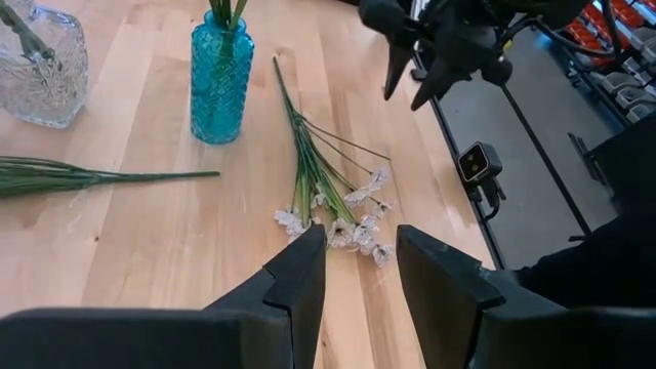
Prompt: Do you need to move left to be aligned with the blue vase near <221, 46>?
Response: yes

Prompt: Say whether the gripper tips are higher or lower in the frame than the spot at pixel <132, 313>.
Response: higher

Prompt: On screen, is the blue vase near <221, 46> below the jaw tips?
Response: no

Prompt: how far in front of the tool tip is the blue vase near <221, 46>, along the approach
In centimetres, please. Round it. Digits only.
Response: 22

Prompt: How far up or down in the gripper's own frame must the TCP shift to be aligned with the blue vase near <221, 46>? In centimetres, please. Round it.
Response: up by 7

